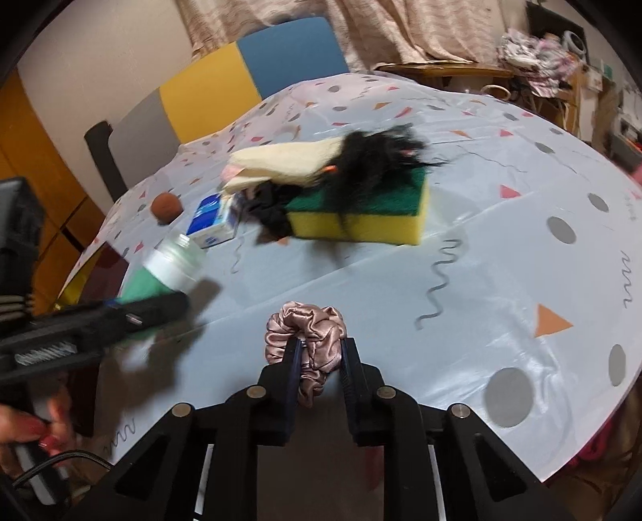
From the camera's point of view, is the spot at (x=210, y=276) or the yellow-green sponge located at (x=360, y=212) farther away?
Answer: the spot at (x=210, y=276)
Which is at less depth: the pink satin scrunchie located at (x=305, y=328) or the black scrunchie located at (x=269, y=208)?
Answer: the pink satin scrunchie
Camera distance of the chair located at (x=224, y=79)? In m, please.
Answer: 0.673 metres
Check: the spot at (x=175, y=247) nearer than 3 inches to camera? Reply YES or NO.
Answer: NO
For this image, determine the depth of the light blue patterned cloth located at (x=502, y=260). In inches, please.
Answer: 5.2 inches
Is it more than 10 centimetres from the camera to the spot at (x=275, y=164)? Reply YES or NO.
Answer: YES
